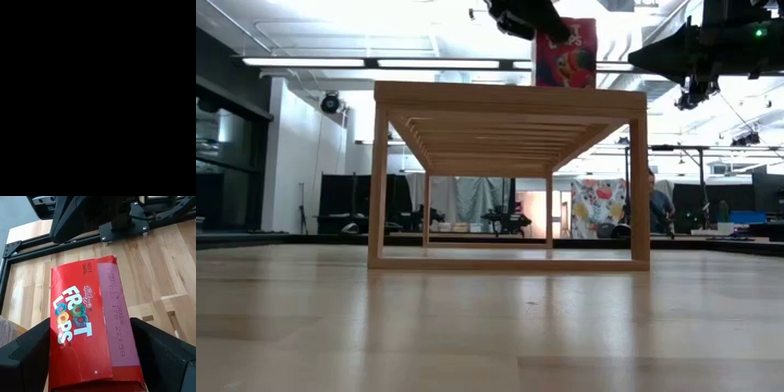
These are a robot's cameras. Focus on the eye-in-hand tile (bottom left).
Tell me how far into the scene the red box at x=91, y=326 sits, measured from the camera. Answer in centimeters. Roughly 8 cm from the viewpoint.
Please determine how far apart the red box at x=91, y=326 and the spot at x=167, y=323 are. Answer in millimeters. Around 318 mm.
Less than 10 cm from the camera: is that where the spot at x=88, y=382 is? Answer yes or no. yes
